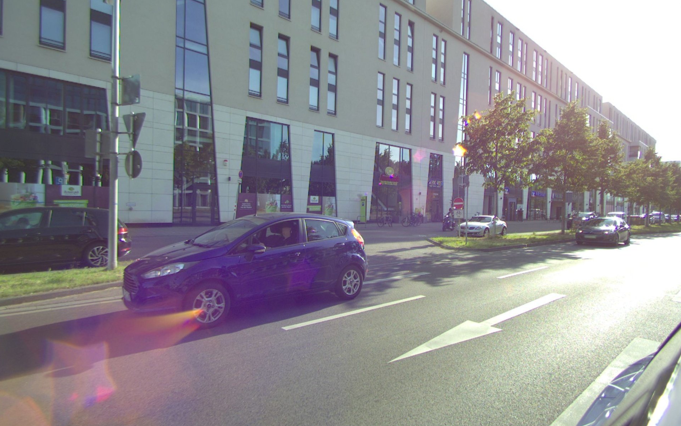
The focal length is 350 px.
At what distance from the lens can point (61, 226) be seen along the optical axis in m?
7.96

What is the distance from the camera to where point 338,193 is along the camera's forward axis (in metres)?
28.0

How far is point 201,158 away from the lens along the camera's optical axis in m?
23.8

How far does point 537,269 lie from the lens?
9762mm

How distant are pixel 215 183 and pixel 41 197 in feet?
26.8

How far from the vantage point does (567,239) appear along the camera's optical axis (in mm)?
20380

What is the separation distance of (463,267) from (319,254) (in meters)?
5.68

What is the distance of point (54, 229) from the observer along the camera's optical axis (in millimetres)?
7852

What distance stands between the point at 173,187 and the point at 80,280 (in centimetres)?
1466

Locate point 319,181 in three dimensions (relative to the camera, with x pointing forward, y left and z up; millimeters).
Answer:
(26887, 1589, 2352)

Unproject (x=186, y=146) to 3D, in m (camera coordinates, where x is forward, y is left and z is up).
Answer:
(23.47, 10.33, 4.25)

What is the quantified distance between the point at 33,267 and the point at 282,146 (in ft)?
57.5

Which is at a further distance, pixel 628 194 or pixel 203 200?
pixel 628 194

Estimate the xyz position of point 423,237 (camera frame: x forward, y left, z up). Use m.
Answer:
(20.02, -4.68, -1.34)

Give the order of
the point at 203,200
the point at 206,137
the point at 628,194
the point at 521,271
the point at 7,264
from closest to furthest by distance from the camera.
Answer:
the point at 7,264 → the point at 521,271 → the point at 206,137 → the point at 203,200 → the point at 628,194

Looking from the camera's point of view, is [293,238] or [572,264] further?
[572,264]

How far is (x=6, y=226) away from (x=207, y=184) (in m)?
14.1

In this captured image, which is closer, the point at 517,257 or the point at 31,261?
the point at 31,261

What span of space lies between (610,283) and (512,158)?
954cm

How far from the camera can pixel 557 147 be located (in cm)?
2452

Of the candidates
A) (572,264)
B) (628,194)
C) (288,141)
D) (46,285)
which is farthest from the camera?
(628,194)

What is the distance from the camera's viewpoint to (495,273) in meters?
8.85

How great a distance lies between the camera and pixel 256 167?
2343cm
